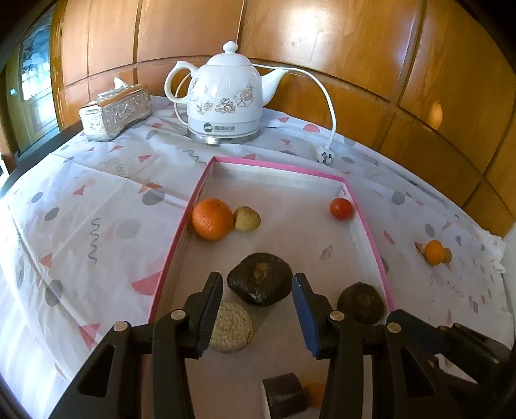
As seen in the frame, should the white electric kettle be carried up or down to reach the small yellowish fruit seen at x=247, y=219?
[A] down
[B] up
[A] down

Seen in the photo, is the small yellowish fruit seen at x=247, y=219 positioned left or right of the silver tissue box seen at x=114, y=111?
[A] left
[B] right
[B] right

Using the red tomato seen at x=341, y=208 as the baseline, is the beige round fruit seen at x=231, y=326 closer to the camera or farther from it?
[A] farther
[B] closer
[B] closer

which way does the red tomato seen at x=341, y=208 need to move to get to the small yellowish fruit seen at x=247, y=219? left or right?
[A] left
[B] right
[A] left

Could you check if the red tomato seen at x=341, y=208 is to the left or right of the white electric kettle in this image?
[A] left
[B] right
[B] right

Does sliding the silver tissue box seen at x=114, y=111 across to the small yellowish fruit seen at x=247, y=219 bring it closer to the camera or take it farther from the camera?
[A] farther
[B] closer
[B] closer

